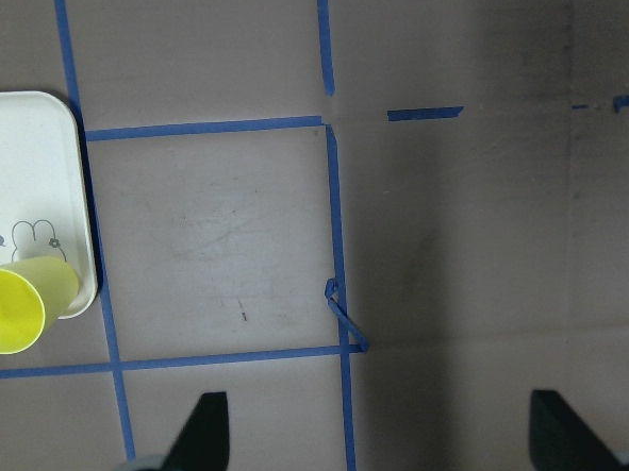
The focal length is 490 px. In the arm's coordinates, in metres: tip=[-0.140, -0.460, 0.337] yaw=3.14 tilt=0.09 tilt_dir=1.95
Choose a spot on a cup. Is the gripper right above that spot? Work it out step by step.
Cup: pixel (38, 286)
Spot straight below the gripper: (344, 214)
Gap right in the picture ~ -0.265 m
Gap up in the picture ~ -0.044 m
Picture right, in the arm's axes = (cos(yaw), sin(yaw)) = (cos(3.14), sin(3.14)) = (-1.000, 0.002)
Picture up, in the arm's axes = (-sin(yaw), cos(yaw)) = (-0.002, -1.000)
Move = gap right * picture right + gap up * picture up = -0.265 * (-1.000, 0.002) + (-0.044) * (-0.002, -1.000) = (0.265, 0.043) m
Target = tip + move = (-0.140, -0.460) + (0.265, 0.043) = (0.125, -0.417) m
Length of the move = sqrt(0.265**2 + 0.043**2) = 0.268 m
Lined up (within 0.02 m)? 0.268 >= 0.02, so no
